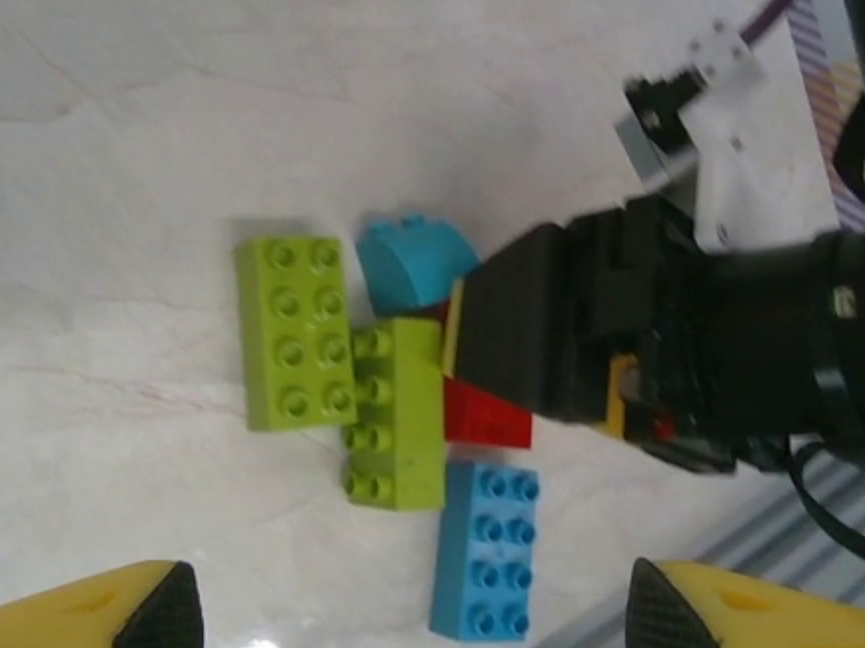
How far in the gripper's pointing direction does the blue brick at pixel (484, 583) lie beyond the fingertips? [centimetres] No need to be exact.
14 centimetres
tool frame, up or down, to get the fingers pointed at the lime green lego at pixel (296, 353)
down
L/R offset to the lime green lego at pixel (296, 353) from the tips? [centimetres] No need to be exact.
4 centimetres left
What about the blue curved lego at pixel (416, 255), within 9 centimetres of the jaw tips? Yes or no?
no
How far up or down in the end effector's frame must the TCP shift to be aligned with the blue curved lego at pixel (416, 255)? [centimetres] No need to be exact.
3 centimetres down
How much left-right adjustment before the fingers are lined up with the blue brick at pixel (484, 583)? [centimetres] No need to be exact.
3 centimetres right
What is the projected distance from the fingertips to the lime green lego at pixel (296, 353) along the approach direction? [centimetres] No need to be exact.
15 centimetres
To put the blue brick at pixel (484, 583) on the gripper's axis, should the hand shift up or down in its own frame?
down
